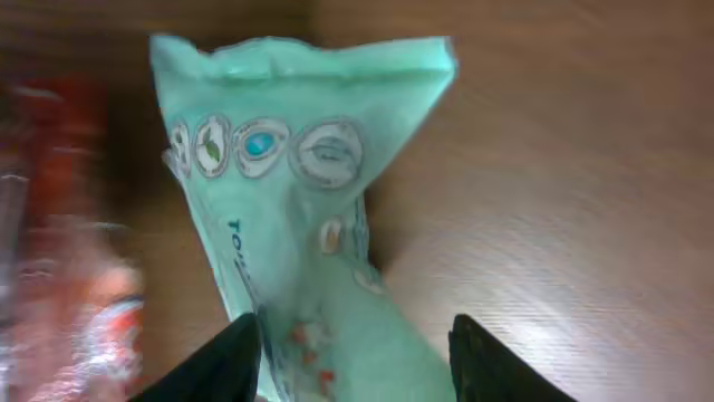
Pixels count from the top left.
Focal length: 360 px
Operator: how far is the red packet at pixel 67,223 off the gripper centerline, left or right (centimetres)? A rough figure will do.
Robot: left: 8 centimetres
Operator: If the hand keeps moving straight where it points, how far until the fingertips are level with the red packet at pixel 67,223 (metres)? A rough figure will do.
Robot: roughly 0.02 metres
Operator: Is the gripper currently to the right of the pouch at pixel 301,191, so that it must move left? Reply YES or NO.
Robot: YES
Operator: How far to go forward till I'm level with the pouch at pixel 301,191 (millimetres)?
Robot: roughly 13 millimetres
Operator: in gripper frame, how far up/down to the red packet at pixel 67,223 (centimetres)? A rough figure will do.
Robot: up: 2 centimetres
